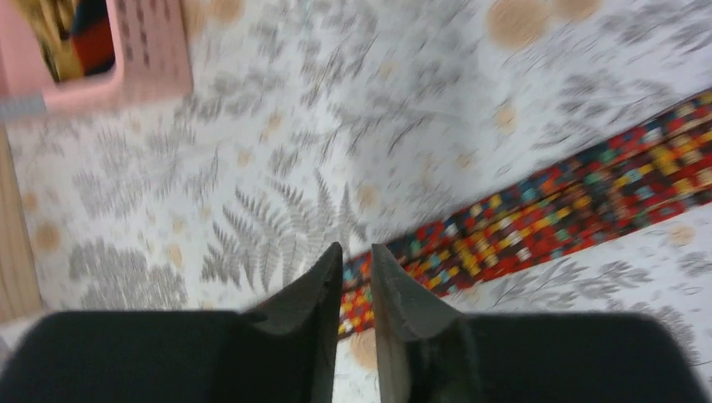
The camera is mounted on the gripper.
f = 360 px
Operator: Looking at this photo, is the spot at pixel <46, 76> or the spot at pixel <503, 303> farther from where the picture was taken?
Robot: spot at pixel <46, 76>
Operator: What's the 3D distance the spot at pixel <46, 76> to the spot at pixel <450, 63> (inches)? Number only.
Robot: 14.2
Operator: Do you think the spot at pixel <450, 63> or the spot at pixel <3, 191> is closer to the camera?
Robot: spot at pixel <450, 63>
